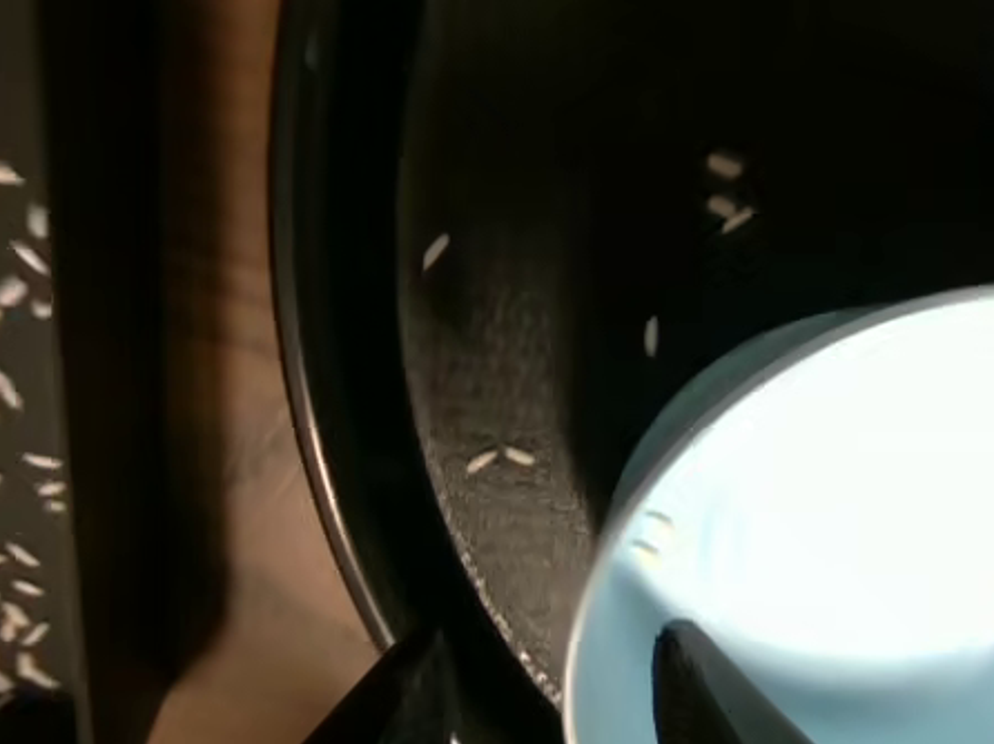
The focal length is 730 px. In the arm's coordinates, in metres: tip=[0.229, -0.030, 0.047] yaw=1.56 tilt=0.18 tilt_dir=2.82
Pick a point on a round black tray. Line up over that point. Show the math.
Round black tray: at (504, 290)
Spot straight below the gripper: (536, 494)
Offset right in the image ≈ -0.006 m
Offset up in the image ≈ 0.041 m
Image right, in the arm's axes = (cos(yaw), sin(yaw)) = (cos(1.56), sin(1.56)) = (0.011, 1.000)
Image up, in the arm's axes = (-sin(yaw), cos(yaw)) = (-1.000, 0.011)
Move = offset right · image right + offset up · image up = -0.006 · (0.011, 1.000) + 0.041 · (-1.000, 0.011) = (-0.041, -0.006) m
Target = tip + move = (0.229, -0.030) + (-0.041, -0.006) = (0.188, -0.036) m
Length of the move = √((-0.041)² + (-0.006)²) = 0.041 m
Lined up before moving (within 0.02 m)? 0.041 ≥ 0.02, so no
